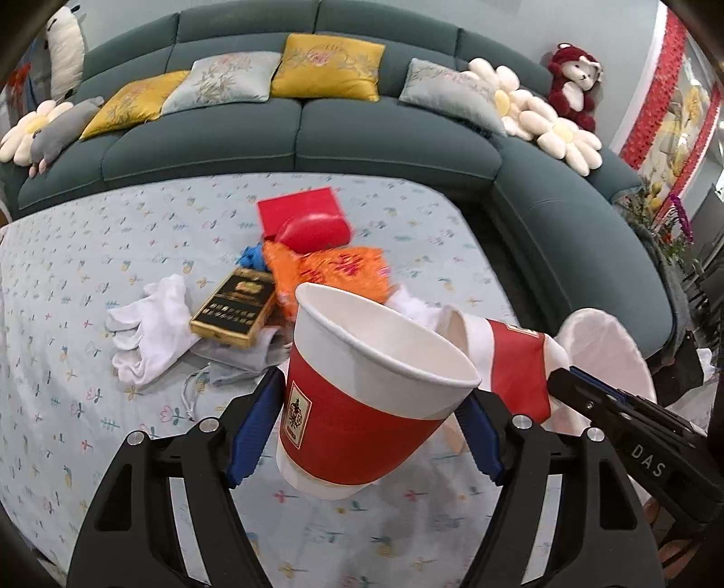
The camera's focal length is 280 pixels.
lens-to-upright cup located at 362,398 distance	3.2 inches
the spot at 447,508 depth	6.4 inches
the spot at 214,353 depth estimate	7.8 inches
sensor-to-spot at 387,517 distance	6.1 inches
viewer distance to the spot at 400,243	13.1 inches
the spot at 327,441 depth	3.5 inches
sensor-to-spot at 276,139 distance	26.7 inches
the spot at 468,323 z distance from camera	6.1 inches
